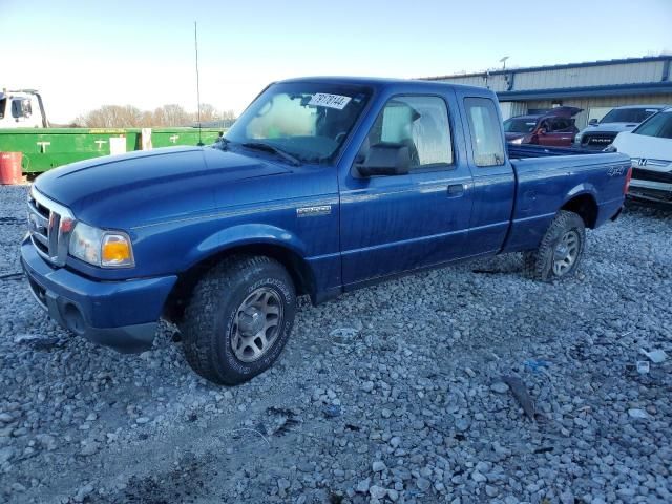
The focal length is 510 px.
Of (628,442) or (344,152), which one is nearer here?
(628,442)

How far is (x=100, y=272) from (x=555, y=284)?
4.50 metres

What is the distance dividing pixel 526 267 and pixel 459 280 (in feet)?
2.45

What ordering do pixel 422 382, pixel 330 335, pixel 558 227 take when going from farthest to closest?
pixel 558 227 → pixel 330 335 → pixel 422 382

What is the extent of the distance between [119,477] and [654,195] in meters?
8.85

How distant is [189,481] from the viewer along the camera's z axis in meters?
2.47

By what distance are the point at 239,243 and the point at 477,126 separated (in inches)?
94.7

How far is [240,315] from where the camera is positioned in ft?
10.5

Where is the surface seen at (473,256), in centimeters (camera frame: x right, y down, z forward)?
(122, 4, 454)

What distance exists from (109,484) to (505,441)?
2.06 metres

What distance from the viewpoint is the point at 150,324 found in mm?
2811

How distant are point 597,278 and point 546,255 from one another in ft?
2.94

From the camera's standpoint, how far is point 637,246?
7.16 metres

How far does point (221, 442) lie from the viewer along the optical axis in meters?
2.77

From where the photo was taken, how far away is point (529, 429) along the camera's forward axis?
294 centimetres

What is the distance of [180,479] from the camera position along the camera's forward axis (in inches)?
97.7

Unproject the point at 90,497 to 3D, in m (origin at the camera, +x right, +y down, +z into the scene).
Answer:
(-1.13, 1.13, 2.35)

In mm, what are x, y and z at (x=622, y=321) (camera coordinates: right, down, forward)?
(2534, 618, 4516)

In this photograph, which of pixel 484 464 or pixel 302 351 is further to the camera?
pixel 302 351

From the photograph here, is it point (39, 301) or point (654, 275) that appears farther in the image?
point (654, 275)

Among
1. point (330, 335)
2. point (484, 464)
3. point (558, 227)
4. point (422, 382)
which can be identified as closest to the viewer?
point (484, 464)

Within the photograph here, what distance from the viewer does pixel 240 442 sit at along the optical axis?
2777 millimetres

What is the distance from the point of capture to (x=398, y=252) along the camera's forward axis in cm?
385
